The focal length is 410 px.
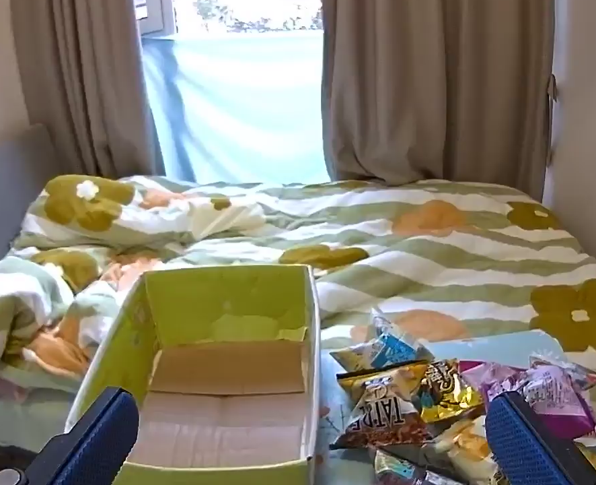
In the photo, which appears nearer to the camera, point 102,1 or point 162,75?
point 102,1

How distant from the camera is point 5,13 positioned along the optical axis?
1.195m

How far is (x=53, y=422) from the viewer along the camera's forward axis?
2.444ft

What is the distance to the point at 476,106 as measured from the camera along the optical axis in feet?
4.801

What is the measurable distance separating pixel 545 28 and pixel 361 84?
78.6 centimetres

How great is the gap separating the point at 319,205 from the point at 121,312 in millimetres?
852

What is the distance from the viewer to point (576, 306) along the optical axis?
818 mm

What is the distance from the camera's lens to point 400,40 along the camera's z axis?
1310 millimetres

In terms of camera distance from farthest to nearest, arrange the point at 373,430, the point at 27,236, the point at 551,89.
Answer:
the point at 551,89, the point at 27,236, the point at 373,430

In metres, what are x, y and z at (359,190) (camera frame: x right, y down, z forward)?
(0.195, -0.166, 1.304)

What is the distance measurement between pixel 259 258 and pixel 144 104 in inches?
35.00

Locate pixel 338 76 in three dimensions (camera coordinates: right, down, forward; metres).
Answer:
(0.142, -0.602, 1.411)

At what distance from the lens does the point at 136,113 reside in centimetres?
150.1

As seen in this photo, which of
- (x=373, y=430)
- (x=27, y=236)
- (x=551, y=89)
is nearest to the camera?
(x=373, y=430)

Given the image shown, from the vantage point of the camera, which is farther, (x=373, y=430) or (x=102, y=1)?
(x=102, y=1)

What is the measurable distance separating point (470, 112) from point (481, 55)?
9.51 inches

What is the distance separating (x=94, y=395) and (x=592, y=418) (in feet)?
1.692

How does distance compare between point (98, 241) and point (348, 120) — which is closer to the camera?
point (98, 241)

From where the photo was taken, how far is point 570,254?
0.955 metres

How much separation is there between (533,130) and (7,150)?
2038 millimetres

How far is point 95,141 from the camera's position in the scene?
58.45 inches

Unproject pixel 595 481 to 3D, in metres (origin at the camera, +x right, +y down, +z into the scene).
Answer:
(0.067, 0.052, 0.063)

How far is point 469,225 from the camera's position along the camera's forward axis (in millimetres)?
1125
